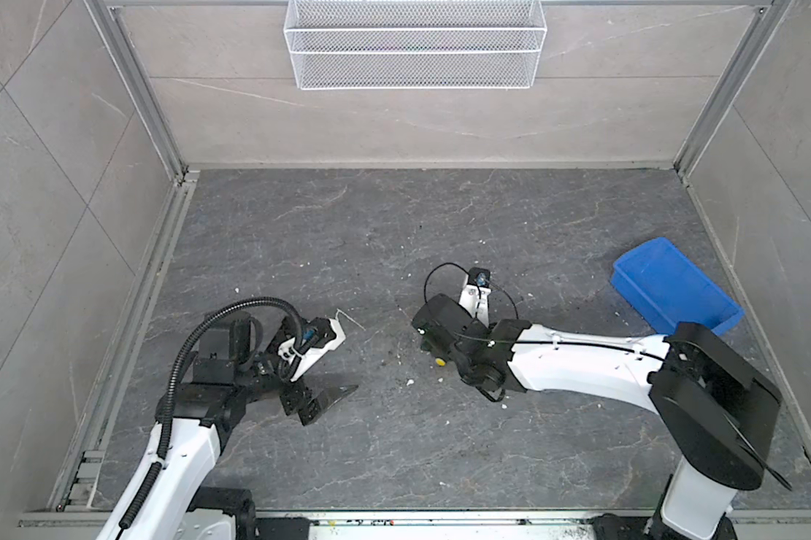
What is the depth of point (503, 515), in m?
0.782
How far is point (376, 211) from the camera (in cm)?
115.5
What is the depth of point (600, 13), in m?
0.993
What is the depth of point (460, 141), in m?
1.219
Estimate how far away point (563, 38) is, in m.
1.024
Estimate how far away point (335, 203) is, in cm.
116.8
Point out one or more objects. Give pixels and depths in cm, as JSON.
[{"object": "white wire mesh basket", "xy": [328, 49], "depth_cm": 95.9}]
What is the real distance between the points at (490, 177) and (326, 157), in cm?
38.6
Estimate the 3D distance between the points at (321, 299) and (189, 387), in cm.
41.8
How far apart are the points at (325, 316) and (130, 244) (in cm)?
44.3
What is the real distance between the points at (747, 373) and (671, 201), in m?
0.748
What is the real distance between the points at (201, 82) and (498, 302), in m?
0.748
